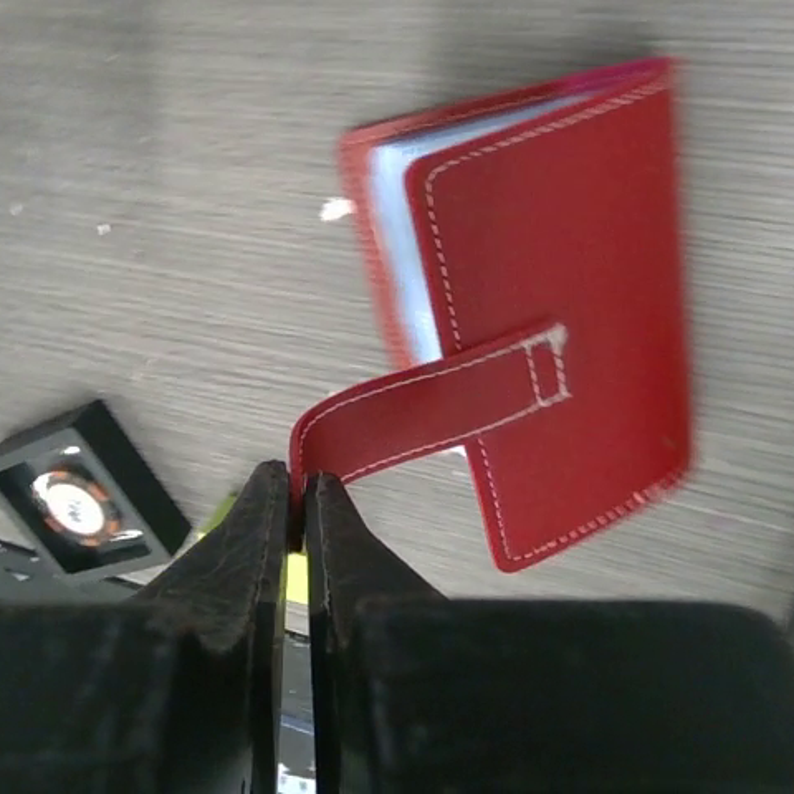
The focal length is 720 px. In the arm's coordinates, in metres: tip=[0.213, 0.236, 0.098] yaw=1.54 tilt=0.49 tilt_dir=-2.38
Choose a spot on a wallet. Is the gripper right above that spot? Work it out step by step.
Wallet: pixel (511, 186)
Going straight down, the gripper lands at: (406, 317)
Error right in the picture ≈ 0.029 m
Error up in the picture ≈ 0.052 m
Picture right, in the arm's axes = (cos(yaw), sin(yaw)) = (cos(1.54), sin(1.54)) = (0.031, 1.000)
Picture up, in the arm's axes = (-sin(yaw), cos(yaw)) = (-1.000, 0.031)
Move = error right * picture right + error up * picture up = 0.029 * (0.031, 1.000) + 0.052 * (-1.000, 0.031) = (-0.051, 0.031) m
Goal = tip + move = (0.213, 0.236) + (-0.051, 0.031) = (0.162, 0.267) m
Distance to move = sqrt((-0.051)^2 + 0.031^2) = 0.060 m
Lined up (within 0.02 m)? 0.060 >= 0.02, so no
